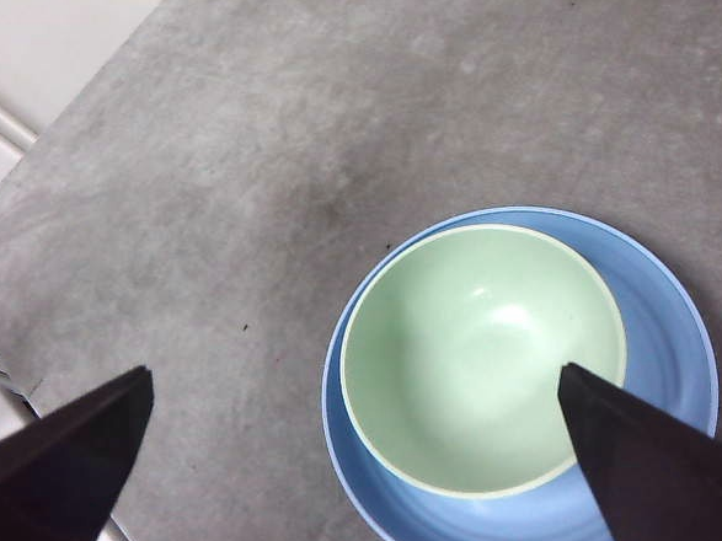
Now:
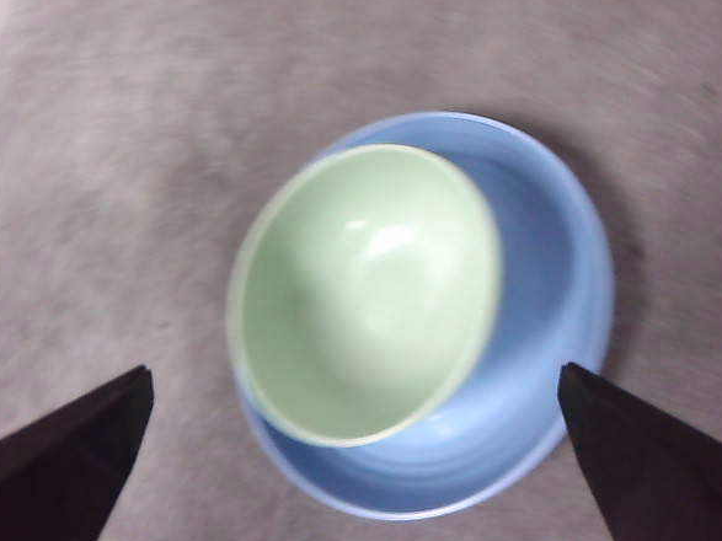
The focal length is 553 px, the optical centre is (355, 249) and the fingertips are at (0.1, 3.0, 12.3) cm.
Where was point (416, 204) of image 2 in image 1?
[538, 290]
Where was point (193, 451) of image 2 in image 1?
[247, 454]
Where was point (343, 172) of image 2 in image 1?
[476, 241]
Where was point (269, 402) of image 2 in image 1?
[358, 430]
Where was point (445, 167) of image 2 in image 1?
[585, 266]
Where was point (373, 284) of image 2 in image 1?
[474, 351]
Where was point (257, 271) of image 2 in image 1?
[367, 307]
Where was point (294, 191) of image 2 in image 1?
[423, 244]
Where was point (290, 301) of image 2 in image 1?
[392, 343]
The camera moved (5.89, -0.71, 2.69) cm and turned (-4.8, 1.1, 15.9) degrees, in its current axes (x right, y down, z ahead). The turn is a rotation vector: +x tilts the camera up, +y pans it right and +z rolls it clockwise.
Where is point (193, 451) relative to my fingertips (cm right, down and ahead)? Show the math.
In image 1: (247, 454)
Lens distortion: small
Corrected for the turn = (247, 454) rotated by (4.8, -1.1, -15.9) degrees = (292, 426)
Parallax in x = 292 - 193 = 99 px
Pixels from centre = 292 - 355 = -63 px
Depth = (focal length * move right - pixels from centre * move ahead) / parallax = (553 * 5.89 - (-63) * 2.69) / 99 = (3257.17 - (-169.47)) / 99 = 3426.64 / 99 = 34.6 cm
Right of the camera = (x - centre x) * depth / focal length = (193 - 355) * 34.6 / 553 = -10.1 cm
Down from the camera = (y - centre y) * depth / focal length = (451 - 249) * 34.6 / 553 = 12.6 cm
From the fingertips = (right, down, depth) - fingertips = (-10.1, 12.6, 34.6) - (0.1, 3.0, 12.3) = (-10.2, 9.6, 22.3) cm
Is that point where the fingertips would close? no
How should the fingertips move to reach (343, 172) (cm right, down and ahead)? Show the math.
In image 1: (476, 241)
Lens distortion: small
Corrected for the turn = (476, 241) rotated by (4.8, -1.1, -15.9) degrees = (453, 164)
Parallax in x = 453 - 343 = 110 px
Pixels from centre = 453 - 355 = 98 px
Depth = (focal length * move right - pixels from centre * move ahead) / parallax = (553 * 5.89 - 98 * 2.69) / 110 = (3257.17 - 263.62) / 110 = 2993.55 / 110 = 27.2 cm
Right of the camera = (x - centre x) * depth / focal length = (343 - 355) * 27.2 / 553 = -0.6 cm
Down from the camera = (y - centre y) * depth / focal length = (172 - 249) * 27.2 / 553 = -3.8 cm
From the fingertips = (right, down, depth) - fingertips = (-0.6, -3.8, 27.2) - (0.1, 3.0, 12.3) = (-0.7, -6.8, 14.9) cm
Is that point where the fingertips would close? no
